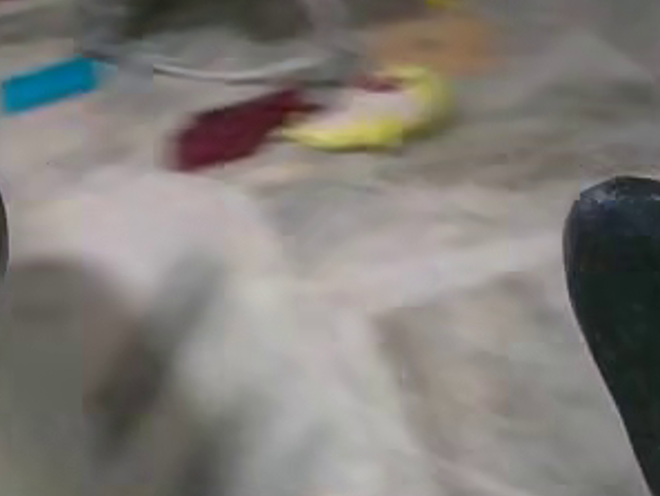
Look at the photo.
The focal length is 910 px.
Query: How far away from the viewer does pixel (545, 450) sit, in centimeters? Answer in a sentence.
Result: The z-distance from the camera to pixel (545, 450) is 100.6 cm.
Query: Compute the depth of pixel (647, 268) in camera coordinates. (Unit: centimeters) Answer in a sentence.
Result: Relative to the camera, pixel (647, 268) sits at a depth of 8.7 cm.
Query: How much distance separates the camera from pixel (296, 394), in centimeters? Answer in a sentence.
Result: From where the picture was taken, pixel (296, 394) is about 108.0 cm away.
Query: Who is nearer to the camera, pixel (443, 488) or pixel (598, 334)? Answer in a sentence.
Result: Comparing pixel (443, 488) and pixel (598, 334), the smaller distance from the camera belongs to pixel (598, 334).
